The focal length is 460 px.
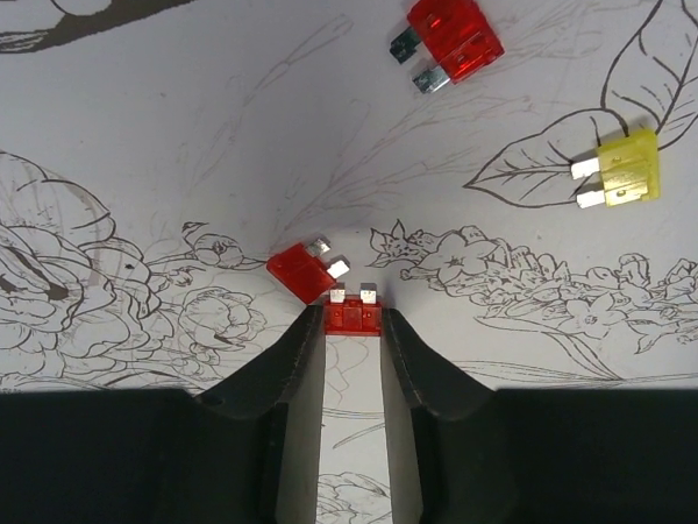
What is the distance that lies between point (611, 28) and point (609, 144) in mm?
27

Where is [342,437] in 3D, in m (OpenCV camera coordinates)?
(-0.003, 0.079, 0.206)

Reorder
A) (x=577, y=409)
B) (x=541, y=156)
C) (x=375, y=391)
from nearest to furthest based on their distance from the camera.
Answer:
(x=577, y=409), (x=541, y=156), (x=375, y=391)

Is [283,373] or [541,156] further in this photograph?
[541,156]

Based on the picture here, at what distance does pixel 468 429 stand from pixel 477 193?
0.087 m

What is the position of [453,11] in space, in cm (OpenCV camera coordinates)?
(2.1, -5.0, 8.9)

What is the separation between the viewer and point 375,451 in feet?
0.701

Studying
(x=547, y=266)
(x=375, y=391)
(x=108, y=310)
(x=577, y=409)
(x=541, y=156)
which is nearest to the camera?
(x=577, y=409)

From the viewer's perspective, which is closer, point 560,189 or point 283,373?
point 283,373

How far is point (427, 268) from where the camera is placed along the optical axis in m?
0.137

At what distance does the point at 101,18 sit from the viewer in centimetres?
9.5

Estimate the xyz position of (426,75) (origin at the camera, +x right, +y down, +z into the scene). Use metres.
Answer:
(0.017, -0.041, 0.099)

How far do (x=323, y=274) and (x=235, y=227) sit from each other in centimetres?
2.9

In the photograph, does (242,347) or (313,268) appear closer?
(313,268)

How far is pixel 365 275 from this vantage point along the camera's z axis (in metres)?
0.140

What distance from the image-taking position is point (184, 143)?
0.113 metres

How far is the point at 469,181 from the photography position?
0.384 feet

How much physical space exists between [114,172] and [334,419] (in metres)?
0.131

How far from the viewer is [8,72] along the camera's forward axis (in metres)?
0.103

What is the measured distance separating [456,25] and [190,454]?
0.294ft

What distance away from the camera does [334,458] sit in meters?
0.219

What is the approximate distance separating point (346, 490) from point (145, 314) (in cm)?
15.3

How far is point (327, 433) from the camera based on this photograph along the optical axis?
0.670 ft
